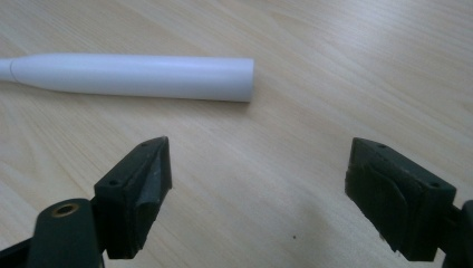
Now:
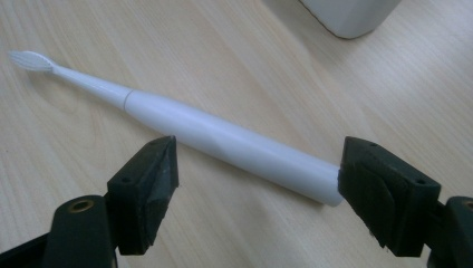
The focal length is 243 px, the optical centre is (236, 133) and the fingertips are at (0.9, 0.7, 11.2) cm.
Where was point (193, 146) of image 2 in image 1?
[98, 93]
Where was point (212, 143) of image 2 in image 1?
[111, 81]
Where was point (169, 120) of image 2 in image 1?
[62, 73]
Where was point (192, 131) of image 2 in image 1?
[87, 75]
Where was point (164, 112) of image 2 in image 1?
[53, 66]
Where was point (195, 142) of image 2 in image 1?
[97, 87]
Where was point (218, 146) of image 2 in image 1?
[118, 82]
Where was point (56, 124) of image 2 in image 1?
out of view
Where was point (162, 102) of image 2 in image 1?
[50, 59]
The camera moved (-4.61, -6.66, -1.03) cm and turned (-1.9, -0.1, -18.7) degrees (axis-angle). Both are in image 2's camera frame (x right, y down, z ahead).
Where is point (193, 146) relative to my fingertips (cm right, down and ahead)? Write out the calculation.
Match in image 1: (98, 93)
Lens distortion: small
Without the rotation = (98, 93) rotated by (1.9, 0.1, 18.7) degrees = (119, 42)
Disparity in y = 42 − 146 = -104 px
Pixels from centre = 42 − 133 = -91 px
Depth = (focal length × move down − pixels from centre × move ahead) ÷ disparity = (243 × (-6.66) − (-91) × (-1.03)) ÷ (-104) = (-1618.38 − 93.73) ÷ (-104) = -1712.11 ÷ (-104) = 16.5 cm
Right of the camera = (x − centre x) × depth ÷ focal length = (193 − 236) × 16.5 ÷ 243 = -2.9 cm
Down from the camera = (y − centre y) × depth ÷ focal length = (146 − 133) × 16.5 ÷ 243 = 0.9 cm
Offset = (right, down, depth) − fingertips = (-2.9, 0.9, 16.5) − (0.9, 0.7, 11.2) = (-3.8, 0.2, 5.3) cm
Is that point where the fingertips would close? no
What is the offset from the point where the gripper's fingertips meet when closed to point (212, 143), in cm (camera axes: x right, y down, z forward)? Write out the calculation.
Match in image 1: (111, 81)
Lens distortion: small
Without the rotation = (111, 81) rotated by (1.9, 0.1, 18.7) degrees = (135, 35)
Disparity in y = 35 − 143 = -108 px
Pixels from centre = 35 − 133 = -98 px
Depth = (focal length × move down − pixels from centre × move ahead) ÷ disparity = (243 × (-6.66) − (-98) × (-1.03)) ÷ (-108) = (-1618.38 − 100.94) ÷ (-108) = -1719.32 ÷ (-108) = 15.9 cm
Right of the camera = (x − centre x) × depth ÷ focal length = (212 − 236) × 15.9 ÷ 243 = -1.6 cm
Down from the camera = (y − centre y) × depth ÷ focal length = (143 − 133) × 15.9 ÷ 243 = 0.7 cm
Offset = (right, down, depth) − fingertips = (-1.6, 0.7, 15.9) − (0.9, 0.7, 11.2) = (-2.5, 0.0, 4.7) cm
Is that point where the fingertips would close? no
